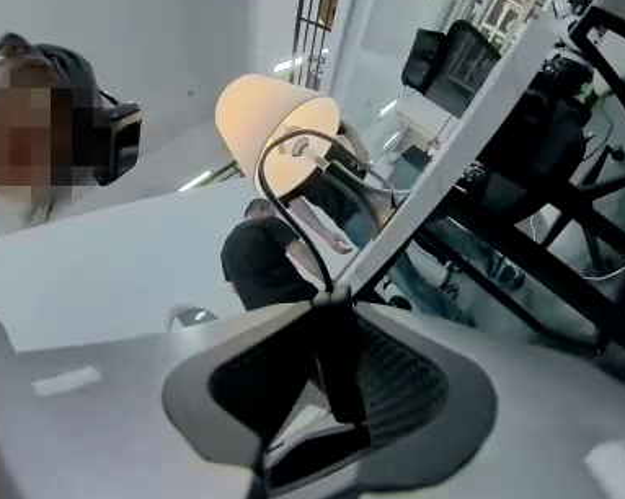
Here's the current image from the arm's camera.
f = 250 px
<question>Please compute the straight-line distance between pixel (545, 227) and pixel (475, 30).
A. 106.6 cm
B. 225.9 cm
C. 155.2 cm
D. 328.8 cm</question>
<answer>A. 106.6 cm</answer>
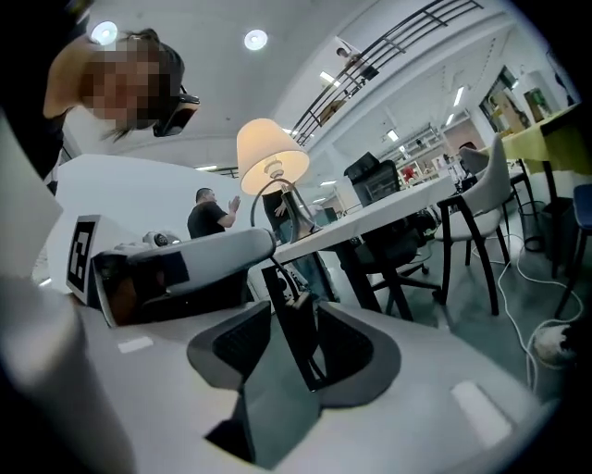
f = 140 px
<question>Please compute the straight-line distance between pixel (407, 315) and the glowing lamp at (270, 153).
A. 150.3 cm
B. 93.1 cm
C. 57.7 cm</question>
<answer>B. 93.1 cm</answer>
